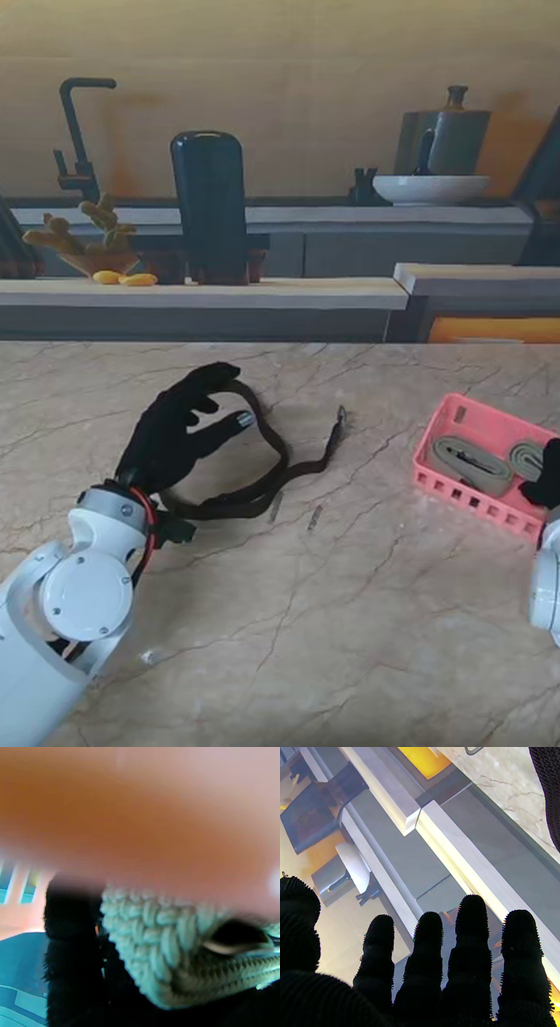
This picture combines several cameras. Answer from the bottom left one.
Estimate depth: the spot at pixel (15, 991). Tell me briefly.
20.8 inches, roughly.
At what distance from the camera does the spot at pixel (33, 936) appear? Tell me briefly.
Around 21.2 inches.
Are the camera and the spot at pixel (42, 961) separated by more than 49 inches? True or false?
False.
